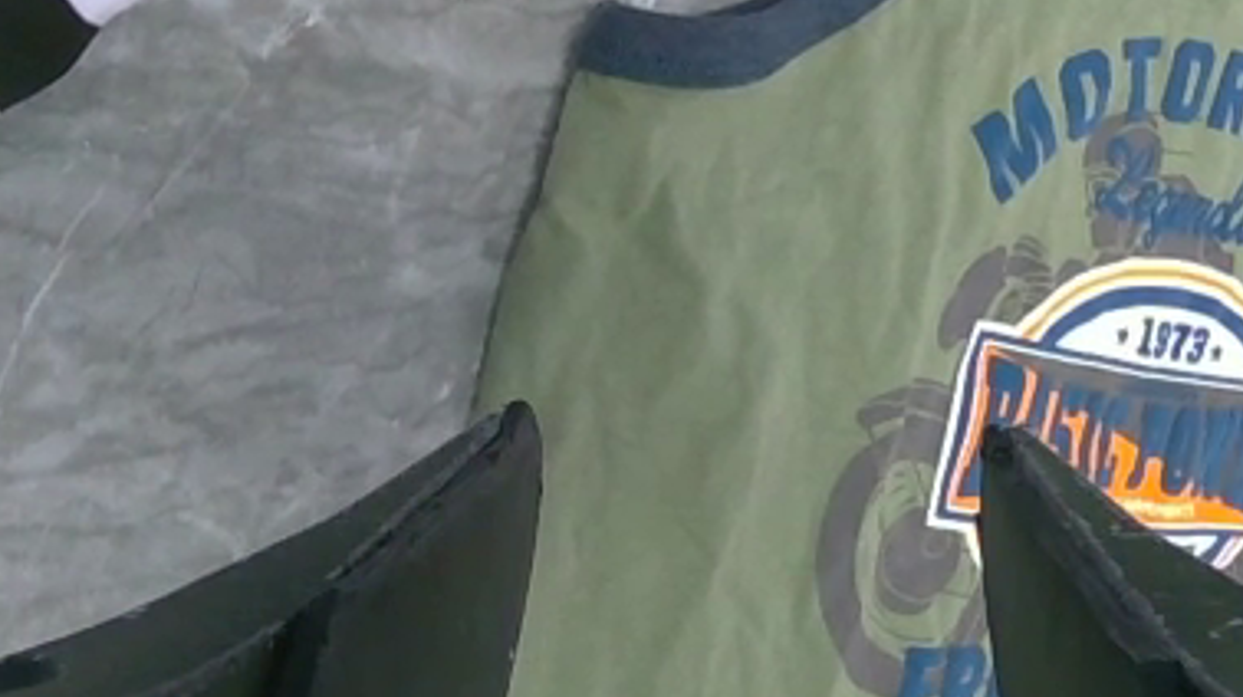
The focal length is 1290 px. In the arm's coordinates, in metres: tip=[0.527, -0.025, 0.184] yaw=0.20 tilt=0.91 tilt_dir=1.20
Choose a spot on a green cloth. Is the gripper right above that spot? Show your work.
Green cloth: at (1109, 156)
Where the gripper would land: (358, 272)
Error right in the image ≈ 0.232 m
Error up in the image ≈ 0.020 m
Image right, in the arm's axes = (cos(yaw), sin(yaw)) = (cos(0.20), sin(0.20)) = (0.980, 0.199)
Image up, in the arm's axes = (-sin(yaw), cos(yaw)) = (-0.199, 0.980)
Move = error right × image right + error up × image up = 0.232 × (0.980, 0.199) + 0.020 × (-0.199, 0.980) = (0.223, 0.066) m
New position = tip + move = (0.527, -0.025) + (0.223, 0.066) = (0.750, 0.041) m
Distance to move = √(0.223² + 0.066²) = 0.233 m
Lined up (within 0.02 m)? 0.233 ≥ 0.02, so no
